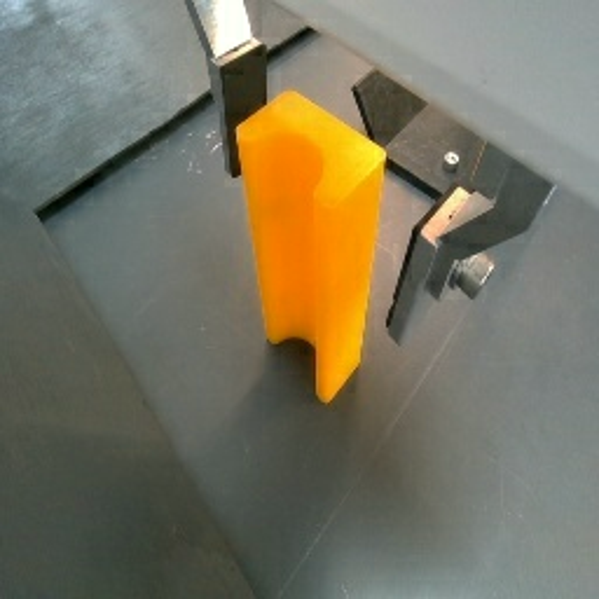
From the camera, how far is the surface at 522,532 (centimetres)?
15.7
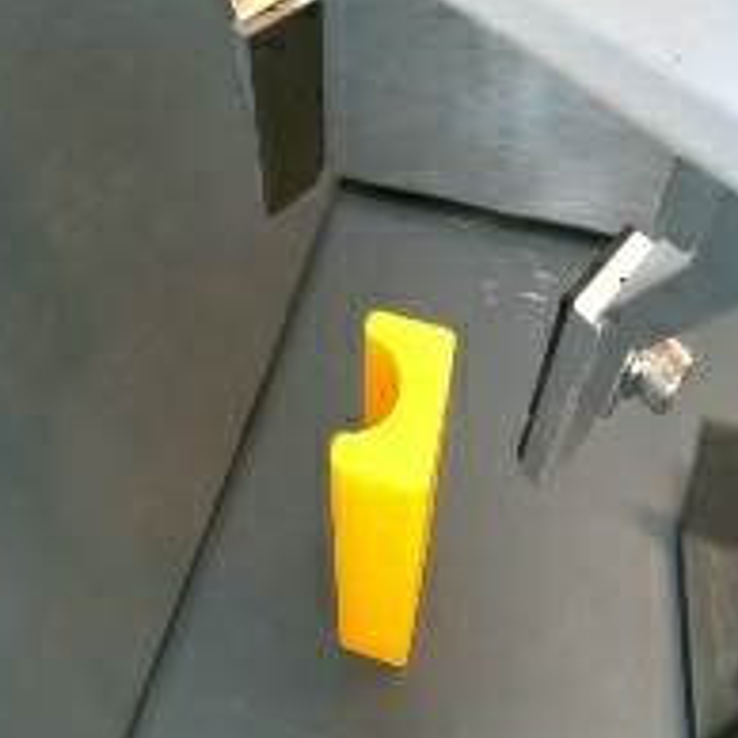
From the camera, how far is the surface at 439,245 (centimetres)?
36.8
